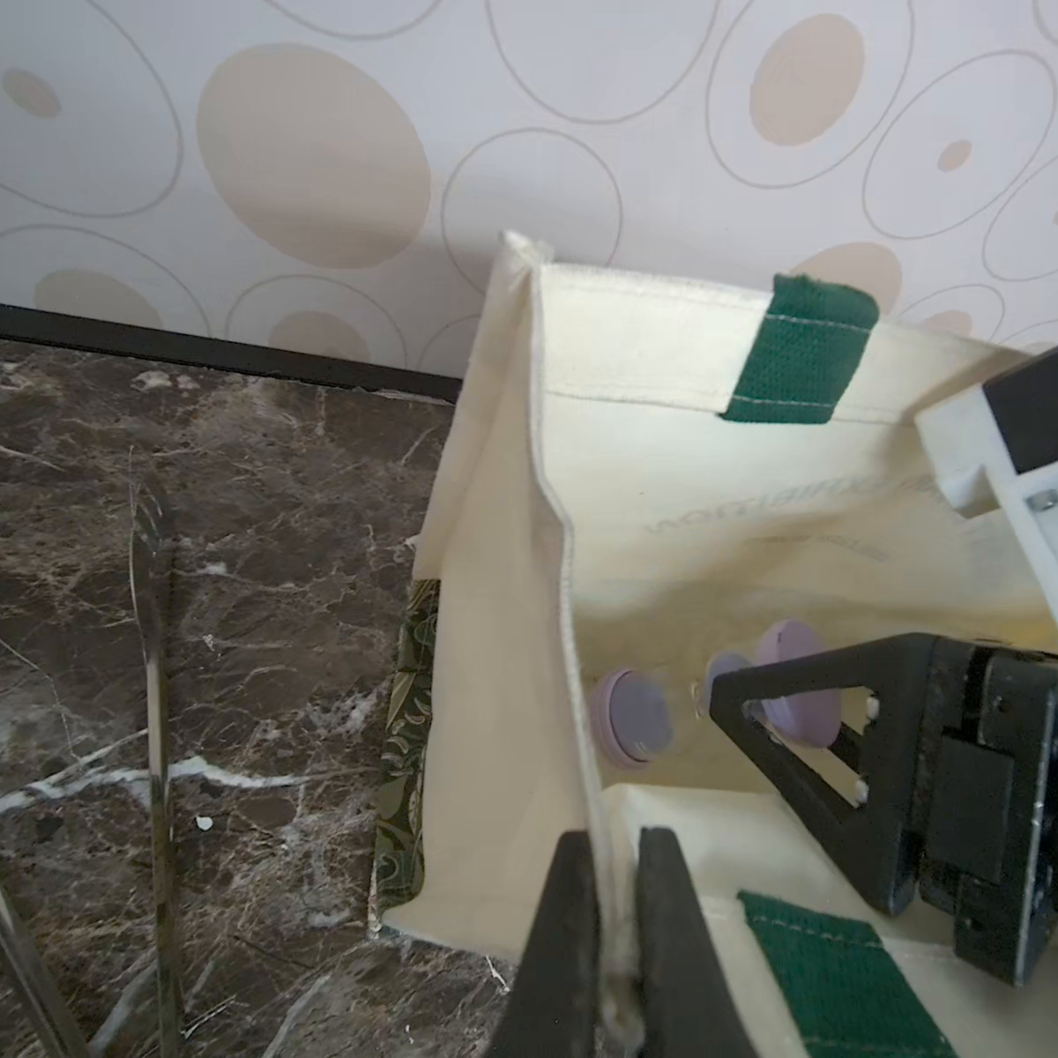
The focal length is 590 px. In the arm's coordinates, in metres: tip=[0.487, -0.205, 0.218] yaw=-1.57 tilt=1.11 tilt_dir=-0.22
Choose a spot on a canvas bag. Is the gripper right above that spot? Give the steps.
Canvas bag: pixel (689, 368)
Where the gripper would land: (422, 919)
Gap right in the image ~ 0.019 m
Gap up in the image ~ 0.108 m
Image right, in the arm's axes = (cos(yaw), sin(yaw)) = (cos(-1.57), sin(-1.57)) = (0.001, -1.000)
Image up, in the arm's axes = (-sin(yaw), cos(yaw)) = (1.000, 0.001)
Move = gap right * image right + gap up * image up = 0.019 * (0.001, -1.000) + 0.108 * (1.000, 0.001) = (0.108, -0.019) m
Goal = tip + move = (0.487, -0.205) + (0.108, -0.019) = (0.595, -0.224) m
Length of the move = sqrt(0.108**2 + (-0.019)**2) = 0.110 m
Lined up (within 0.02 m)? 0.110 >= 0.02, so no
